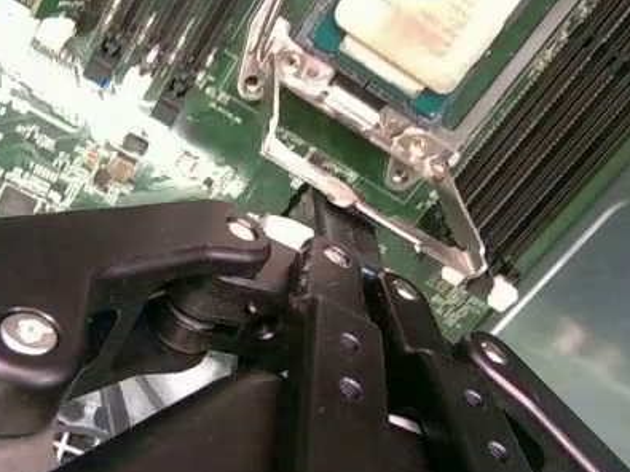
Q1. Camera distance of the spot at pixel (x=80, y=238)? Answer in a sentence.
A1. The estimated depth of the spot at pixel (x=80, y=238) from the camera is 3.4 in.

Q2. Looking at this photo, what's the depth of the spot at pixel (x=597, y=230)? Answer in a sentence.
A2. The z-distance from the camera to the spot at pixel (x=597, y=230) is 8.5 in.

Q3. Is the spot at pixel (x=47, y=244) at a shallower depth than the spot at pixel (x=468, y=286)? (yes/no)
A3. yes

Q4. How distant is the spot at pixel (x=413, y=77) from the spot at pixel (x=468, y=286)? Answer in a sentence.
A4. Measured in 3D, the distance from the spot at pixel (x=468, y=286) to the spot at pixel (x=413, y=77) is 2.8 in.

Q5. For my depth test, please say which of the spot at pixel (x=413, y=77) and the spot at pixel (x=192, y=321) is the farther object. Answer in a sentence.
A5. For the spot at pixel (x=413, y=77) versus the spot at pixel (x=192, y=321), the deeper object is the spot at pixel (x=413, y=77).

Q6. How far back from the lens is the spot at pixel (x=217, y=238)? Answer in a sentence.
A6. The spot at pixel (x=217, y=238) is at a depth of 4.2 in.

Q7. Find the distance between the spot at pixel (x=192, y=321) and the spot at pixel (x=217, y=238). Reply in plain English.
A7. Straight-line distance, the spot at pixel (x=192, y=321) to the spot at pixel (x=217, y=238): 0.6 in.

